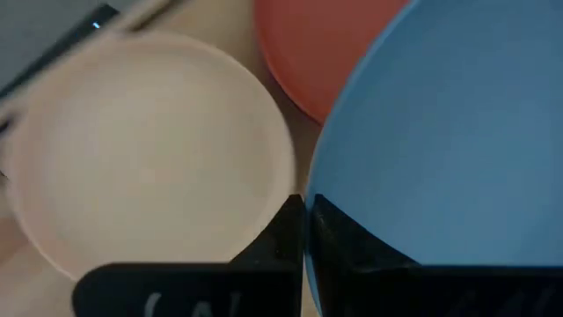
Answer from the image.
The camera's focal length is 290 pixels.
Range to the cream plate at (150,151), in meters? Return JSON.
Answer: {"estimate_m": 0.216}
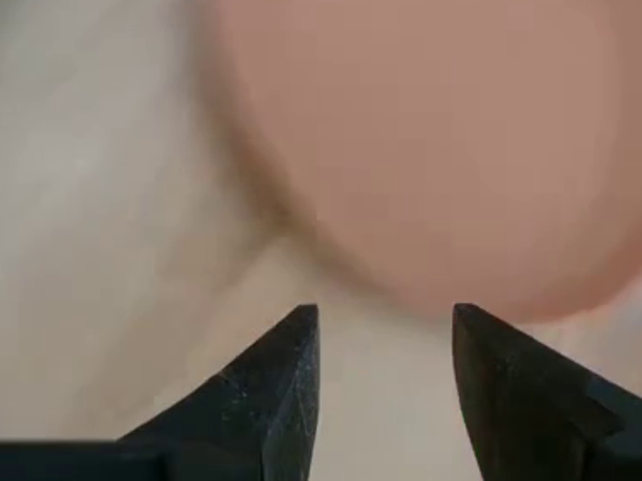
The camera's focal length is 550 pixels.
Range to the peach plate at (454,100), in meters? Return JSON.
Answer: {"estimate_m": 0.165}
